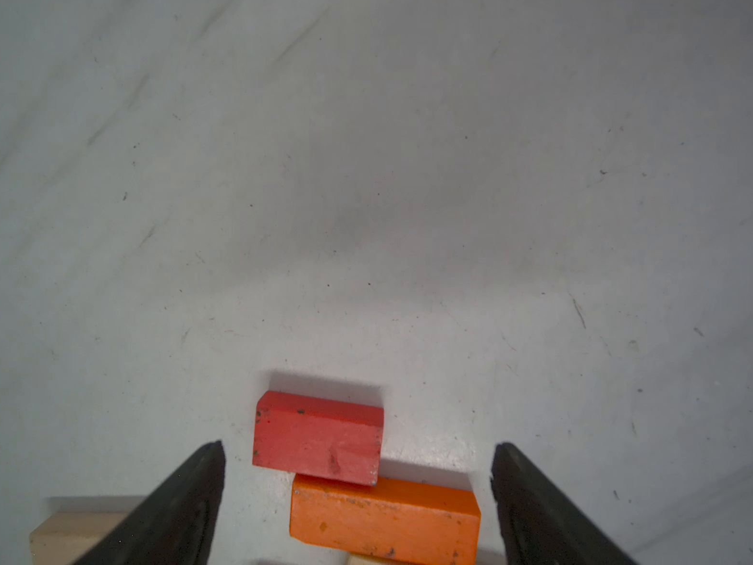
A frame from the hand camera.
Out of the orange block at column 407, row 521 and the red block at column 320, row 437, the TCP is closer to the red block.
